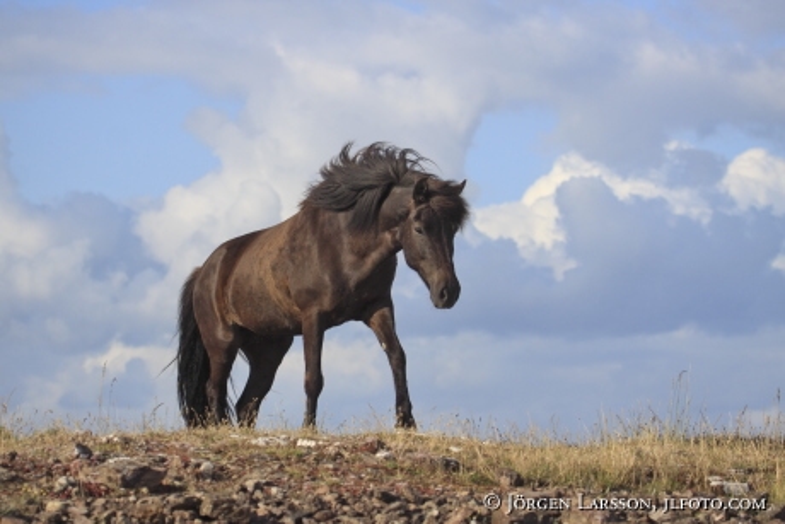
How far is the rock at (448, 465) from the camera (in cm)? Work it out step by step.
Opposite edges: (438, 461), (459, 465)
Real span: about 17.1 cm
Span in the image = sqrt((459 - 438)^2 + (465 - 461)^2) = 21 px
Focal length: about 2610 px
Distance = focal length * real span / span in the image = 2610 * 17.1 / 21 = 2125.3 cm
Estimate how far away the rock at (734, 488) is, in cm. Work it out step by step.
Opposite edges: (723, 488), (749, 489)
Real span: about 21.1 cm
Span in the image = sqrt((749 - 723)^2 + (489 - 488)^2) = 26 px
Distance = focal length * real span / span in the image = 2610 * 21.1 / 26 = 2118.1 cm
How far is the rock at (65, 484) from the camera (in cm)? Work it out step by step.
Opposite edges: (53, 484), (76, 484)
Real span: about 15.2 cm
Span in the image = 76 - 53 = 23 px
Distance = focal length * real span / span in the image = 2610 * 15.2 / 23 = 1724.9 cm
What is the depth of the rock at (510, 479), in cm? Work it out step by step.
Opposite edges: (498, 479), (524, 479)
Real span: about 18.9 cm
Span in the image = 524 - 498 = 26 px
Distance = focal length * real span / span in the image = 2610 * 18.9 / 26 = 1897.3 cm
